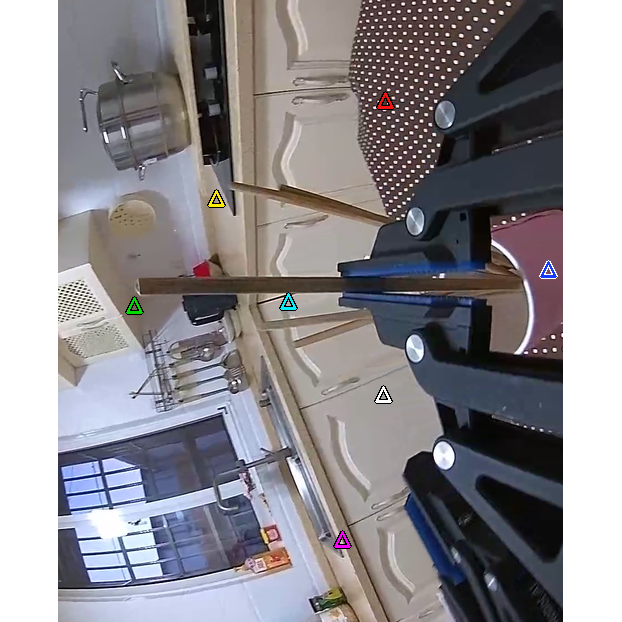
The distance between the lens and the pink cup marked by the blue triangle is 6 in.
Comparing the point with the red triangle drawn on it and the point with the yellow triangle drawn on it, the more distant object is the point with the yellow triangle drawn on it.
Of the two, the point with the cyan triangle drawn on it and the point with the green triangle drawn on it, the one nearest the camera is the point with the cyan triangle drawn on it.
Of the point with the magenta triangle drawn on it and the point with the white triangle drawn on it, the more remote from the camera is the point with the white triangle drawn on it.
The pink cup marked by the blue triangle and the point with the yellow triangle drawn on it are 47 in apart.
